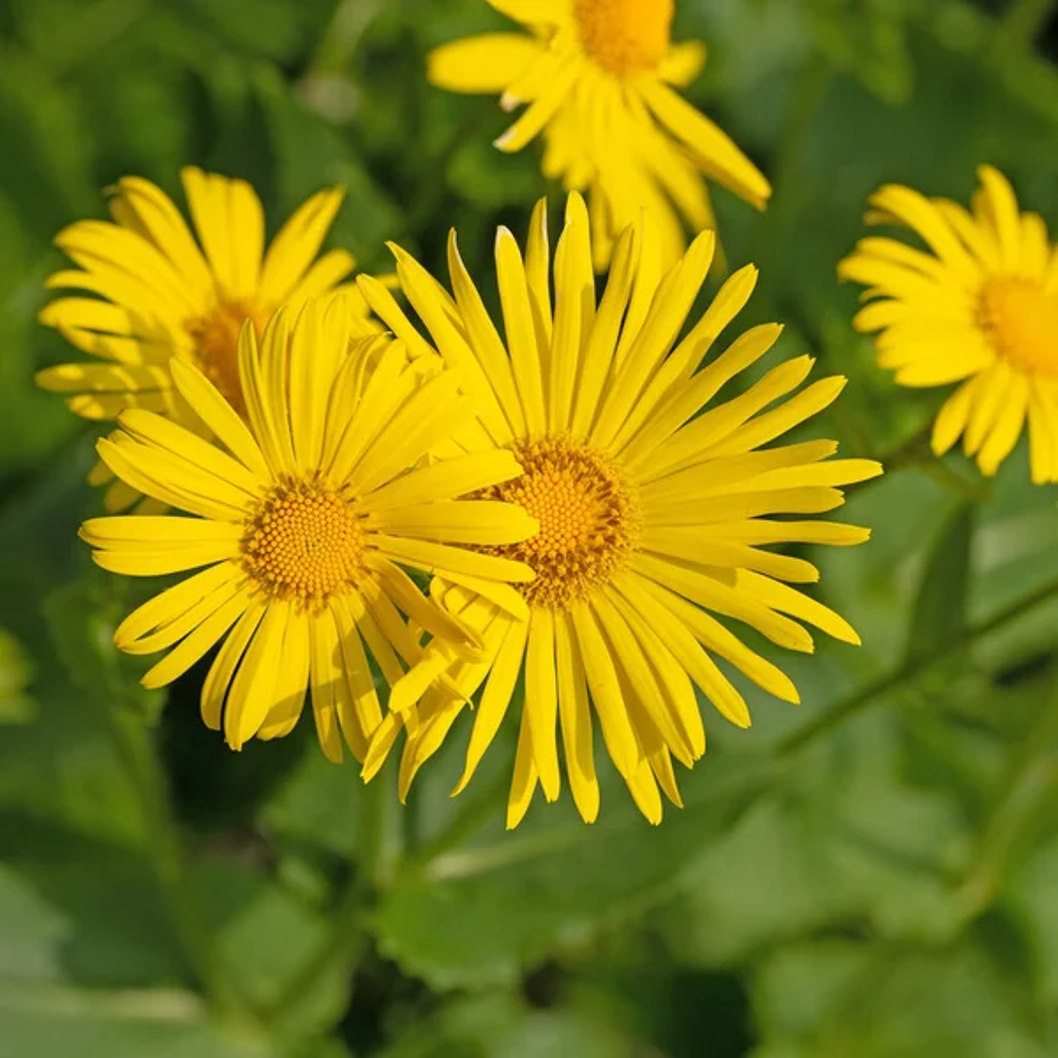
Please tell me how long the yellow flower at 625,506 is. Use mm. I'd say 53 mm.
how wide is the flower disc floret at 570,519, more than 30 mm? Write 1 for yes and 0 for no. 0
I'd like the distance from the camera to the flower disc floret at 570,519. Use mm. The camera is 173 mm from the flower disc floret at 570,519.
the broad green leaf at 556,882 vs the yellow flower at 625,506, which is further away The broad green leaf is the farther one.
What is the Euclidean distance between the broad green leaf at 556,882 and the yellow flower at 625,506? Use mm. Around 65 mm, point to point.
